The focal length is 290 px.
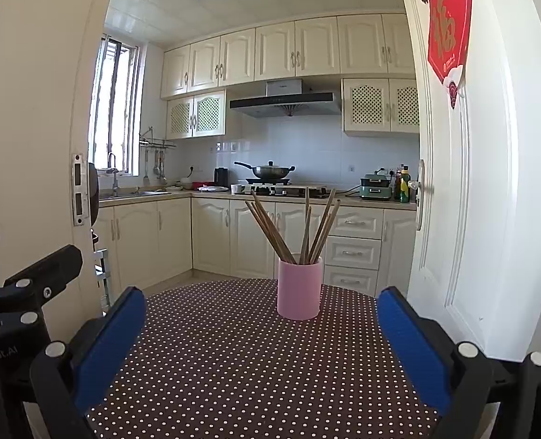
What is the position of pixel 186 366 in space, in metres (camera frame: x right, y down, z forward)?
(-0.110, 0.200, 0.347)

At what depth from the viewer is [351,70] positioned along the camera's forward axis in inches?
76.11

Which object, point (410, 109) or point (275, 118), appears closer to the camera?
point (410, 109)

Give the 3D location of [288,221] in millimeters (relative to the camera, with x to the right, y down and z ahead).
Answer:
(129, 12, 2140)

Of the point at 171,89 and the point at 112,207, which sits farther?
the point at 171,89

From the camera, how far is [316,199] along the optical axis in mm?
2099

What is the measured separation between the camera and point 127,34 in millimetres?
2106

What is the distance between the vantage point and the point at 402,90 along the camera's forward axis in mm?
1894

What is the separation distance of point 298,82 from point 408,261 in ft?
5.20

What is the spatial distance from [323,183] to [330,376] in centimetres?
223.7

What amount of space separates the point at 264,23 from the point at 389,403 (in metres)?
2.66

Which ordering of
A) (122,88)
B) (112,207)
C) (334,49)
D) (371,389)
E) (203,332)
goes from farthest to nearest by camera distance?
(122,88), (334,49), (112,207), (203,332), (371,389)

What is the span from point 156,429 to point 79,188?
0.45 metres

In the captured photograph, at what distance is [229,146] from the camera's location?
2781 mm

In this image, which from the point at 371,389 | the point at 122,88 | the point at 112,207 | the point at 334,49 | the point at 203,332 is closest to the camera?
the point at 371,389

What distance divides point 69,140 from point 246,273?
2.02 m

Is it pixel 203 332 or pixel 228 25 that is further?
pixel 228 25

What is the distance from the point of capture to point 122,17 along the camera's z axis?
1.77 metres

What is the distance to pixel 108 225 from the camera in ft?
5.50

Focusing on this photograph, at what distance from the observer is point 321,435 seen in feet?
0.77

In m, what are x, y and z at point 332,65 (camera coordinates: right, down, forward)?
(0.485, -1.177, 1.980)

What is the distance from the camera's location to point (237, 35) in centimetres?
223.1

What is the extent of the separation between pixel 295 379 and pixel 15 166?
0.52 metres
